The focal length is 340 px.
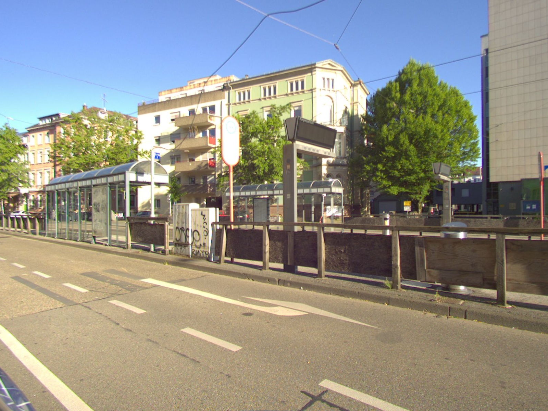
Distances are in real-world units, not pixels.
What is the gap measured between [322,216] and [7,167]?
5556 centimetres

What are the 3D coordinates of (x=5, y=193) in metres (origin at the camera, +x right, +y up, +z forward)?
(-44.22, 1.94, 55.23)

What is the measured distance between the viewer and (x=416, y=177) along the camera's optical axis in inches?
1156

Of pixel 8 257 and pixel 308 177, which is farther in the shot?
pixel 308 177

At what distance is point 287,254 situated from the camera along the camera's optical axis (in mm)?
7042

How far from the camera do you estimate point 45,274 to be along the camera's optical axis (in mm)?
7830

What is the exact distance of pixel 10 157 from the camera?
52.6 m

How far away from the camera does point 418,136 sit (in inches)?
1116

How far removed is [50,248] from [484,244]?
14353 mm

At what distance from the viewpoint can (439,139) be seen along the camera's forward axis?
30.1 m

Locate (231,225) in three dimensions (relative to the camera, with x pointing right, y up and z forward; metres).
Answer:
(-1.04, -0.47, 8.34)

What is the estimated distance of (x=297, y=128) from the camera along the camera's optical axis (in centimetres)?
718

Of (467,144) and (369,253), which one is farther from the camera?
(467,144)

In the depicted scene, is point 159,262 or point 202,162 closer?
point 159,262

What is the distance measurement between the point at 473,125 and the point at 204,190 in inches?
1135

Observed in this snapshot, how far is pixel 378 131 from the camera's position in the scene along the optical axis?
34.1 metres

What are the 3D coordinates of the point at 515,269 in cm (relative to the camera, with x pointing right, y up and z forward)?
(319, -82, 458)

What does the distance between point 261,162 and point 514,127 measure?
24.4 m

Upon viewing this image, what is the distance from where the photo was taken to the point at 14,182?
52810 millimetres

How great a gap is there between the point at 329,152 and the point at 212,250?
376 cm

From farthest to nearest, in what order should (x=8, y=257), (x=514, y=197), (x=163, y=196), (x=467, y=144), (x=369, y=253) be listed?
(x=163, y=196) > (x=514, y=197) > (x=467, y=144) > (x=8, y=257) > (x=369, y=253)

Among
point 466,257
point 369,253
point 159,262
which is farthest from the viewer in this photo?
point 159,262

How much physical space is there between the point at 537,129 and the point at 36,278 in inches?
1542
